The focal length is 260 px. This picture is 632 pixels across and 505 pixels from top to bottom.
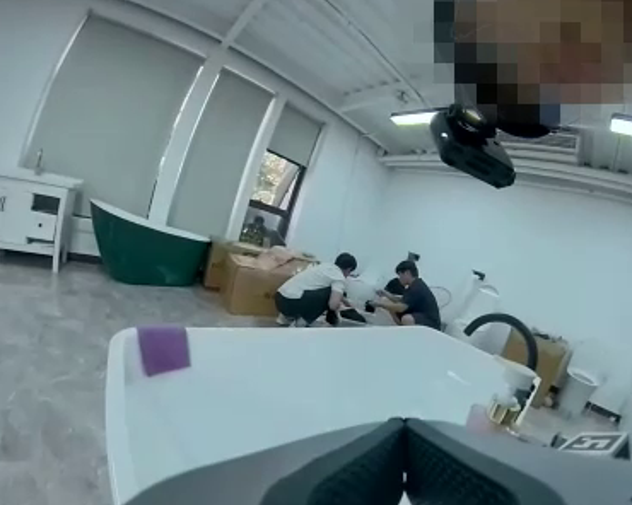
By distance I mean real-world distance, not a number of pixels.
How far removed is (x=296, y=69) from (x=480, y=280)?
12.106ft

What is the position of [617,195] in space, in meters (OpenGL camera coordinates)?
(3.250, 0.841, -1.636)

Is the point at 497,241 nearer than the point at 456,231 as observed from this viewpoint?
Yes

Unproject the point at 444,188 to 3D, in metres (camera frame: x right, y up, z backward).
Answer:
(1.954, 1.072, -3.690)

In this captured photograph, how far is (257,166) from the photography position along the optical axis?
3588 mm

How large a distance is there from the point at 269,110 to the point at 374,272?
9.428 ft

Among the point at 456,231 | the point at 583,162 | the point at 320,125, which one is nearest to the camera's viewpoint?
the point at 583,162

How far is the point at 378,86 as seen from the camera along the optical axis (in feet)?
9.722

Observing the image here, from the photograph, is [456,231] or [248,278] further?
[456,231]

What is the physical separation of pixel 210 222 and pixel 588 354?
484.9 cm

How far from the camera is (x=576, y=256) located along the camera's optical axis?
2.018 m

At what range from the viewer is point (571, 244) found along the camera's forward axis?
2088 mm

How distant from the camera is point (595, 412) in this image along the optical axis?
1.413 meters

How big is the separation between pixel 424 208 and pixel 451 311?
1753 mm

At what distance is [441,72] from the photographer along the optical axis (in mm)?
2101

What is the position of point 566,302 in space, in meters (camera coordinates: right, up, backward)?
(2.841, -0.510, -2.017)

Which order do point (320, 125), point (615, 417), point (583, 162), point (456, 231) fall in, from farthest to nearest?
point (320, 125), point (456, 231), point (583, 162), point (615, 417)

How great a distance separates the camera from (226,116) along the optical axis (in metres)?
3.299

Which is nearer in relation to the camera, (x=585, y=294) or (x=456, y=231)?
(x=585, y=294)

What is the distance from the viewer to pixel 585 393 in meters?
1.321

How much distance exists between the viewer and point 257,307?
256.5cm

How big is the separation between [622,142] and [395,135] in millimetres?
3199

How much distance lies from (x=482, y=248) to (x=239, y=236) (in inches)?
136.70
